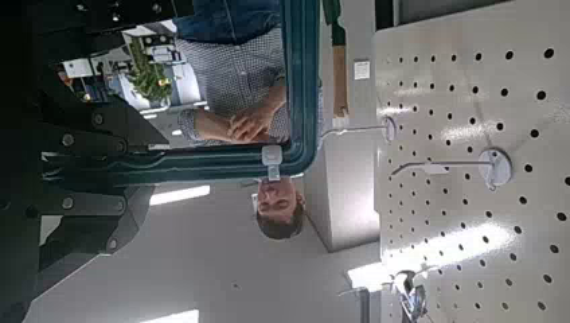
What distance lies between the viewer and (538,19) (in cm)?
20.6

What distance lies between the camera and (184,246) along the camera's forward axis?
2847 millimetres

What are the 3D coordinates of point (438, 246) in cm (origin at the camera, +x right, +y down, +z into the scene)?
(19.1, 10.3, 36.4)

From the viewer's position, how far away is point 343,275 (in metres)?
2.324

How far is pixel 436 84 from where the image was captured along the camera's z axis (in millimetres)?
313

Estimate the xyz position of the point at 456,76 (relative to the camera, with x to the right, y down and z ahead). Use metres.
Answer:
(0.166, -0.087, 0.284)

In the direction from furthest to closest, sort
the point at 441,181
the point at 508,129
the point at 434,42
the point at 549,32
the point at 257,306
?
the point at 257,306 > the point at 441,181 > the point at 434,42 > the point at 508,129 > the point at 549,32

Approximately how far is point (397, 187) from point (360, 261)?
7.128ft

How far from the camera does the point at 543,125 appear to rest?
0.215m

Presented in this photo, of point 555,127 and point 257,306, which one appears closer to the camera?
point 555,127

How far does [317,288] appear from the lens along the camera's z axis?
2237 millimetres

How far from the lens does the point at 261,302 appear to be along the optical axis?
2163mm

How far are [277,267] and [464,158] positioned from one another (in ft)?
7.831

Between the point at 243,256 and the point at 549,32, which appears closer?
the point at 549,32

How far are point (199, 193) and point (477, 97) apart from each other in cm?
378.4

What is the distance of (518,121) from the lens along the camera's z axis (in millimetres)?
233

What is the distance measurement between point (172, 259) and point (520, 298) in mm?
2854

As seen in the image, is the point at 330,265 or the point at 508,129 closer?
the point at 508,129

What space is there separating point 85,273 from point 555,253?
10.766 feet

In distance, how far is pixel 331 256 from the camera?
100.26 inches

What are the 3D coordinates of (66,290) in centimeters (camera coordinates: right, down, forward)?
(-188.0, 107.0, 246.9)

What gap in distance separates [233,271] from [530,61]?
101.21 inches

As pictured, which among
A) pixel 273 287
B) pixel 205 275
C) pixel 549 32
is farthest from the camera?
pixel 205 275
